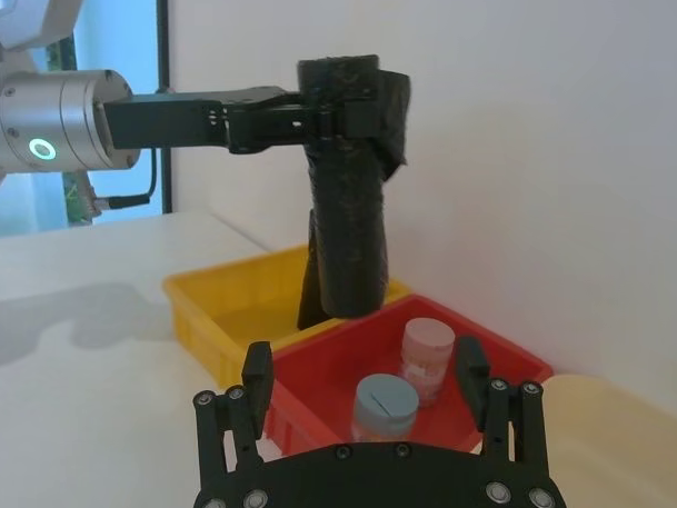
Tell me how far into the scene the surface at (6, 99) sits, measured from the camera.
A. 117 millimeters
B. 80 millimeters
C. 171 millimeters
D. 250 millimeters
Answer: D.
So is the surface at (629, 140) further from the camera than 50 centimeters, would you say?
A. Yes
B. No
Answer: B.
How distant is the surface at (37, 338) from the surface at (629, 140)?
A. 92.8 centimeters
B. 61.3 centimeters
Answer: B.
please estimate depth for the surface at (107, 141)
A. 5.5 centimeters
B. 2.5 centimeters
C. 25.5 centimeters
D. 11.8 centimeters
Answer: C.
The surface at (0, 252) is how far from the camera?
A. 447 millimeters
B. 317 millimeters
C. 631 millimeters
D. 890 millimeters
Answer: C.
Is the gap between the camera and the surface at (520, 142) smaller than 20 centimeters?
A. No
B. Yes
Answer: A.
